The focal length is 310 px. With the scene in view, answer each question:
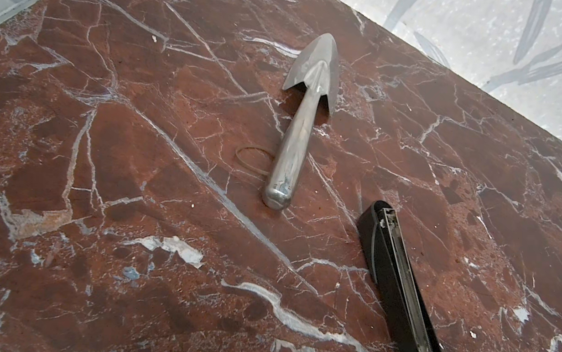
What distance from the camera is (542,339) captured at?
30.5 centimetres

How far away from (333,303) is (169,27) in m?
0.31

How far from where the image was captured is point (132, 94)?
10.79 inches

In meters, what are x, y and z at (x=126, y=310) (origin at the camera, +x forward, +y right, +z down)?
(0.182, -0.099, 0.080)

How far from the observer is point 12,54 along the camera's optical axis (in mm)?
250

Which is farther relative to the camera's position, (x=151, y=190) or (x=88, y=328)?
(x=151, y=190)

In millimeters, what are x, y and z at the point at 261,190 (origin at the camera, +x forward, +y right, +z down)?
(272, -18, 13)

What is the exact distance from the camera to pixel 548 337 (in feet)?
1.01

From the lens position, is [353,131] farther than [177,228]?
Yes

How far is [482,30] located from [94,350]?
651 mm

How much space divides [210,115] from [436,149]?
0.951 ft

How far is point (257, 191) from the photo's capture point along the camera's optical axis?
269 mm

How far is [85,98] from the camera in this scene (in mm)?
253

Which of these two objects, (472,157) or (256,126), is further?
(472,157)

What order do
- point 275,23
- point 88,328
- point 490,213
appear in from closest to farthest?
point 88,328, point 490,213, point 275,23

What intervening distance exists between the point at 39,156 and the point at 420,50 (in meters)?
0.58

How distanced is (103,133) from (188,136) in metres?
0.07

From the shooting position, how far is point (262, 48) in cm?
38.4

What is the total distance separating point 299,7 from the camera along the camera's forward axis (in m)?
0.47

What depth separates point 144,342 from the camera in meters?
0.18

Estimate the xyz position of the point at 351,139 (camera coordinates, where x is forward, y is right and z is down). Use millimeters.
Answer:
(357, 77, -36)

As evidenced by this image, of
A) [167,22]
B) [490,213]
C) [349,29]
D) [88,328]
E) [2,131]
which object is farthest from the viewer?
[349,29]

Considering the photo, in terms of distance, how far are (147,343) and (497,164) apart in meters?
0.48
